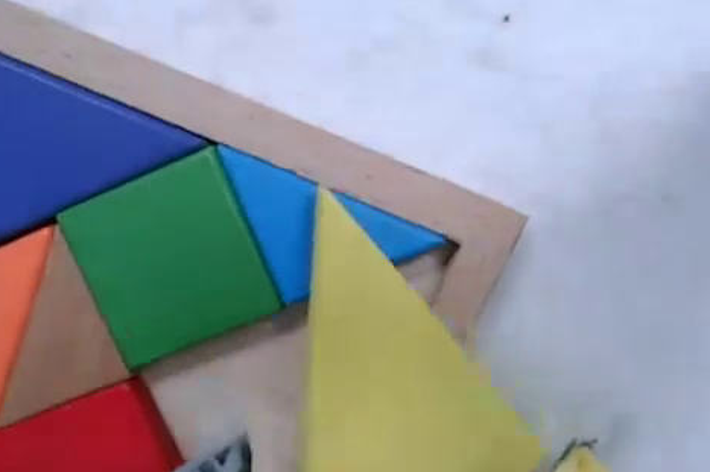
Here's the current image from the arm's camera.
Query: Which image half, right or left, should the arm drop a lid in so it shares a side with the green square at (166,254)?
A) left
B) right
Result: A
Query: If the hand sits mid-frame, which side of it, right or left, has less room to spare because of the green square at (166,254)?
A) left
B) right
Result: A
